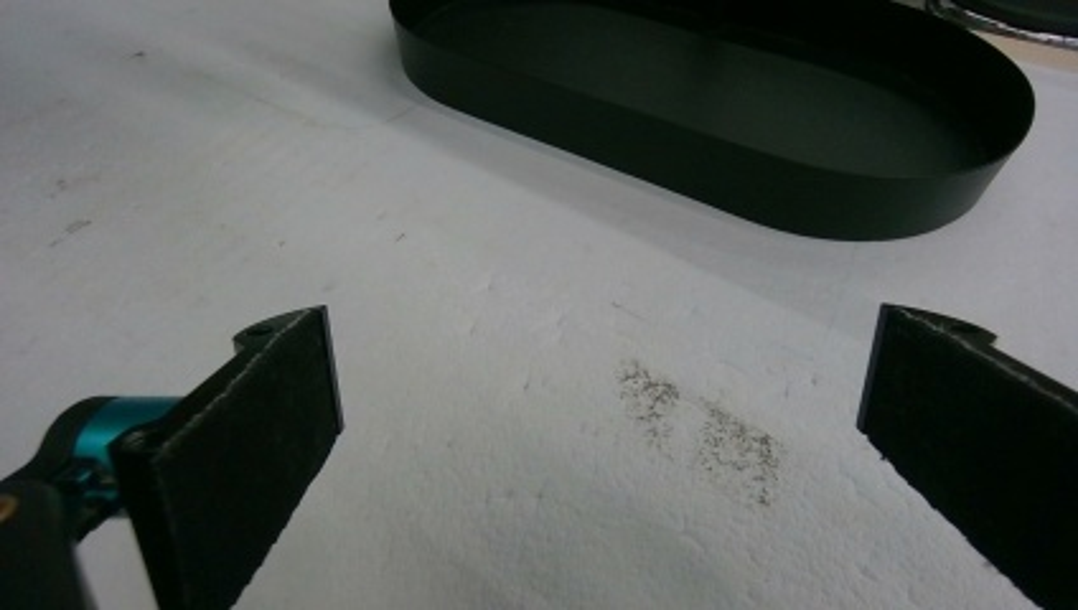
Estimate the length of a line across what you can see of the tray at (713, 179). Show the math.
Real span: about 22.1 cm
Opposite edges: (486, 120), (1030, 120)
Apparent span = 1030 - 486 = 544 px
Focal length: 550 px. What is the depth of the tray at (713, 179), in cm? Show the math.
Depth = focal length * real span / apparent span = 550 * 22.1 / 544 = 22.3 cm
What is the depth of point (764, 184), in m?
0.200
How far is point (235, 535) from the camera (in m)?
0.065
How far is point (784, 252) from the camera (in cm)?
20.2
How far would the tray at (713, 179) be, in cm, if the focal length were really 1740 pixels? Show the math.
Depth = focal length * real span / apparent span = 1740 * 22.1 / 544 = 70.7 cm
